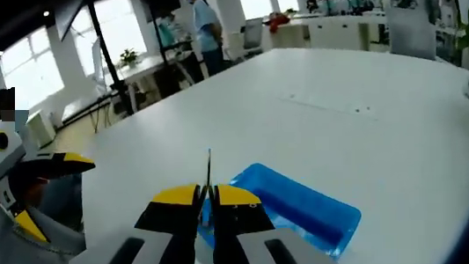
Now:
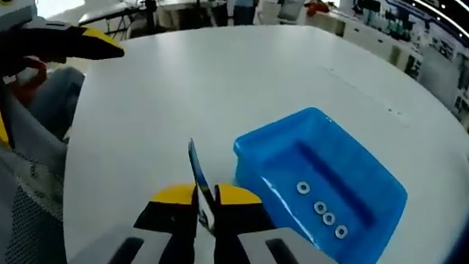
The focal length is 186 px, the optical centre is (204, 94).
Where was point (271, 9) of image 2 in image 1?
[236, 41]
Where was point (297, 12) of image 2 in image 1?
[259, 36]
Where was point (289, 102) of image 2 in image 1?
[249, 153]
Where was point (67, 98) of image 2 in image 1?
[72, 187]
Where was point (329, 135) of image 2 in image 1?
[275, 183]
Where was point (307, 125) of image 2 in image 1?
[256, 179]
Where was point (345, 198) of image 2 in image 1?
[306, 227]
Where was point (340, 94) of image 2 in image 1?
[301, 122]
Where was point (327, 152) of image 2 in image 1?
[280, 195]
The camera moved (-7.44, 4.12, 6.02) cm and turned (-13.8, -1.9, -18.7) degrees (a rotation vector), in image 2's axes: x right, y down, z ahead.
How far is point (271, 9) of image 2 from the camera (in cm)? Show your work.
Same point in image 1: (236, 41)
Lens distortion: too large to triangulate
Depth by eye ~ 297.3 cm
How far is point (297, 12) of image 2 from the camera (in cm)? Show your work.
Same point in image 1: (259, 36)
Lens distortion: too large to triangulate
Depth by eye ~ 175.4 cm
